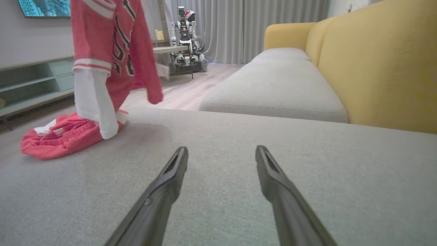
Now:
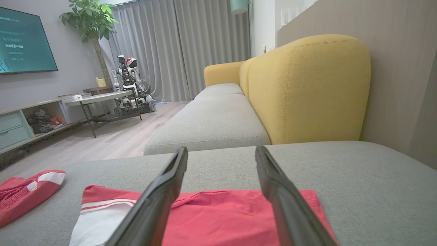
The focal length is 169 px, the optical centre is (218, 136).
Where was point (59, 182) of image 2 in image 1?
[123, 122]
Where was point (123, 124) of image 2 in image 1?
[175, 80]
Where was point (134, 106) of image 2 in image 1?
[187, 64]
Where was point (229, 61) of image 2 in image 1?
[297, 21]
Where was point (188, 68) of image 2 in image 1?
[248, 27]
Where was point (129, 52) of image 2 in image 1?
[188, 4]
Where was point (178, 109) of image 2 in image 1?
[230, 71]
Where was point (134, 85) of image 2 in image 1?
[189, 41]
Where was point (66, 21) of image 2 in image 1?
out of view
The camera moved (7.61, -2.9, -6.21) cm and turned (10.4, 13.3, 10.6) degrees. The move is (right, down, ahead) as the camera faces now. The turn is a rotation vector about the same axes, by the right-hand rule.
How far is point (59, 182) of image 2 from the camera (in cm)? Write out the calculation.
Same point in image 1: (123, 122)
Lens distortion: too large to triangulate
Depth ≈ 40.2 cm
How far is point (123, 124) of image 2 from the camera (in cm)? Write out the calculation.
Same point in image 1: (175, 80)
Lens distortion: small
Corrected for the turn = (175, 80) rotated by (-10.4, -13.3, -10.6) degrees = (125, 122)
Parallax in x = 125 - 123 = 2 px, too small to triangulate
Depth ≈ 248.6 cm
